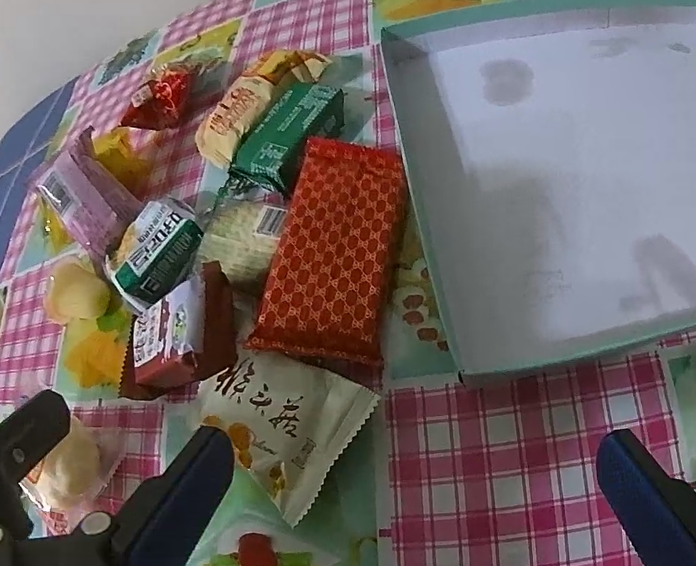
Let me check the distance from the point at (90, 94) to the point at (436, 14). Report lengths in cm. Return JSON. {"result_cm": 44.7}
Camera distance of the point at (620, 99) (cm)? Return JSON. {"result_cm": 21.1}
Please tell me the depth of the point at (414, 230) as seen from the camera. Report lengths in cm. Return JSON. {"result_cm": 22.0}
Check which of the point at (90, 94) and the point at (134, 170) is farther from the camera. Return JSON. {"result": "point at (90, 94)"}
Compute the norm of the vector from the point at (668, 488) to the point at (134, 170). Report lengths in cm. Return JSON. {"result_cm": 37.2}
